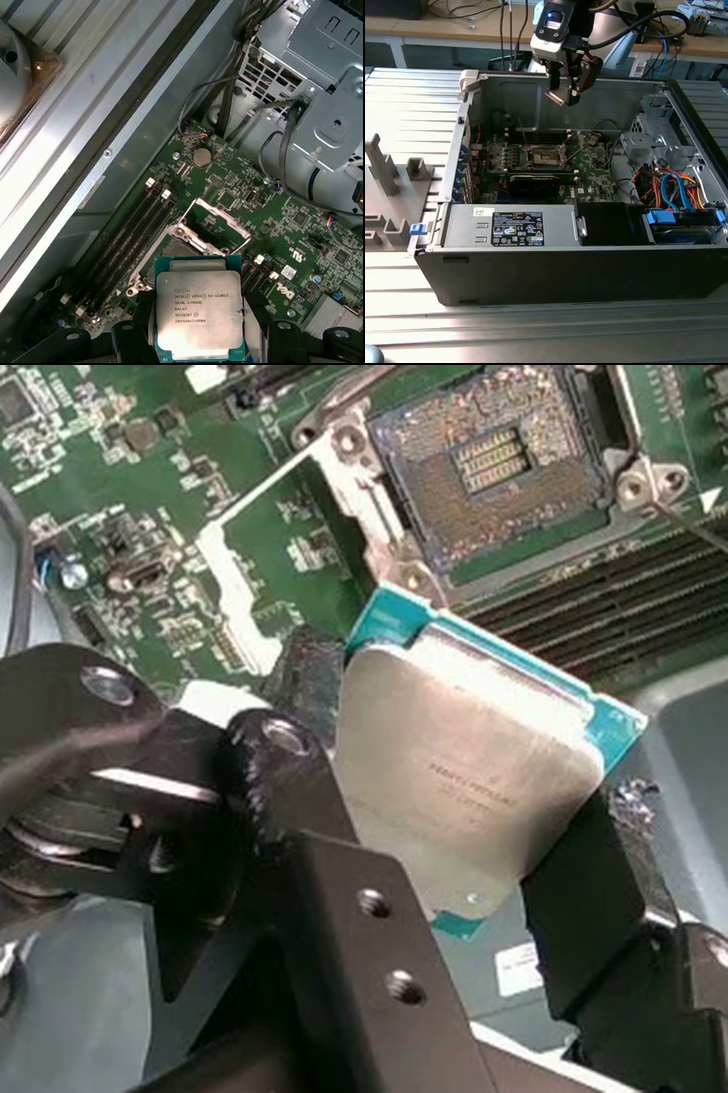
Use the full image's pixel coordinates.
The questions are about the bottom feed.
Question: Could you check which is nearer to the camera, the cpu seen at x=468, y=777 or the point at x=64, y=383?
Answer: The cpu seen at x=468, y=777

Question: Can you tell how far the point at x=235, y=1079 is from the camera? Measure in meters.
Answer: 0.071 m

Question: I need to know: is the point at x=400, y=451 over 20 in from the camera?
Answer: Nope

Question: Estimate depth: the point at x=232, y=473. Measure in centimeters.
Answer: 29.7 cm

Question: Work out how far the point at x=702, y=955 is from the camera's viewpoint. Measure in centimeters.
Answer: 11.4 cm

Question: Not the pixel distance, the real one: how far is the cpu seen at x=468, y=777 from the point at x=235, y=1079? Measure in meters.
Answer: 0.078 m

